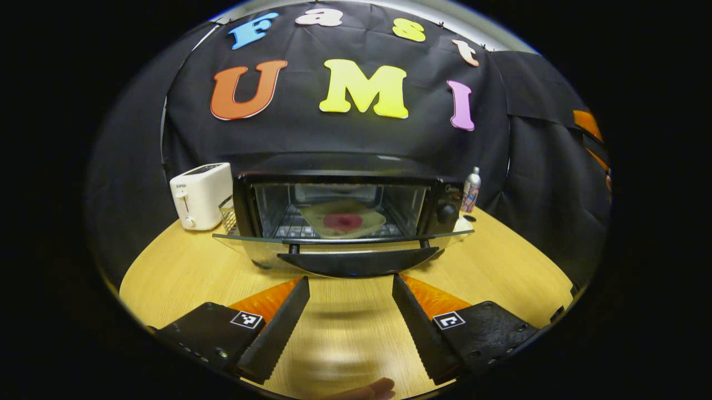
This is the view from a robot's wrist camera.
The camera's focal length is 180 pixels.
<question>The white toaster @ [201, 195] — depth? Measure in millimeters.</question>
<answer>Approximately 299 millimeters.</answer>
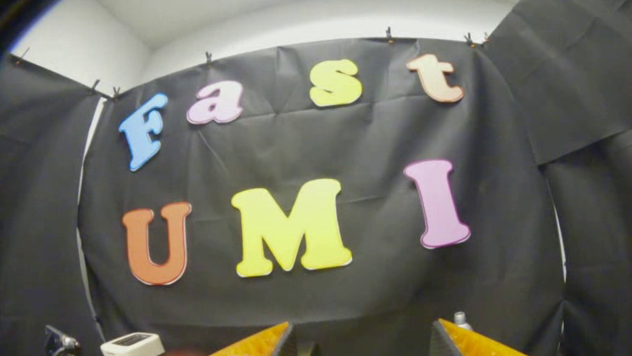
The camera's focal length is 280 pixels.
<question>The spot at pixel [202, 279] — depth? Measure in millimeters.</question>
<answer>Approximately 751 millimeters.</answer>
